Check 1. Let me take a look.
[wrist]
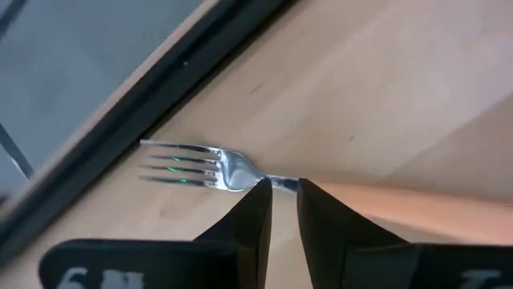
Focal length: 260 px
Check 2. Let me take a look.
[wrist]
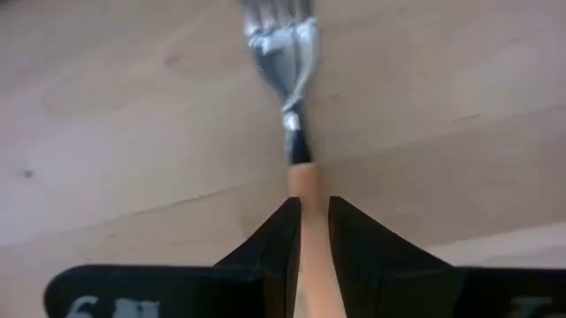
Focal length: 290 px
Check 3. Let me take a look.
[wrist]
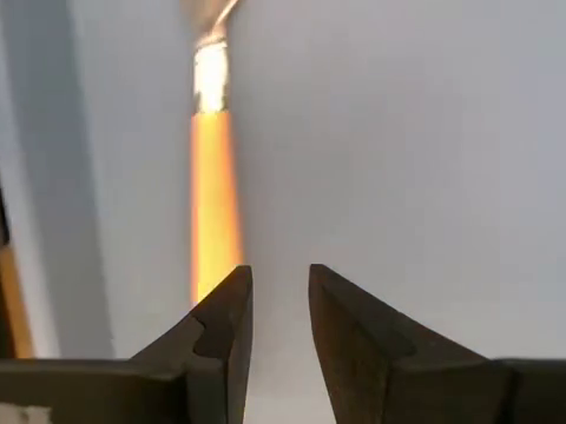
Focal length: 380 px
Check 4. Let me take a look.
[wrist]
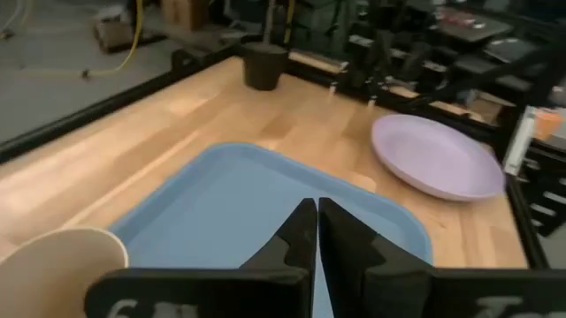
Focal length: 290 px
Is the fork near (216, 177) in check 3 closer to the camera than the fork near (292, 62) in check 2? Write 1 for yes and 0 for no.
0
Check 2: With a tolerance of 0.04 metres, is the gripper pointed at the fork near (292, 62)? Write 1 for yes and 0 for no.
0
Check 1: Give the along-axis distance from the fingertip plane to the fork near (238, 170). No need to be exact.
0.03 metres.
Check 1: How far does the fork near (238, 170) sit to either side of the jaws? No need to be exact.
0.02 metres left.
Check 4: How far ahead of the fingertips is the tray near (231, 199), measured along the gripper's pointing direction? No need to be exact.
0.26 metres.
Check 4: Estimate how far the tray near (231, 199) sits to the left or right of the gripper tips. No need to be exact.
0.09 metres left.
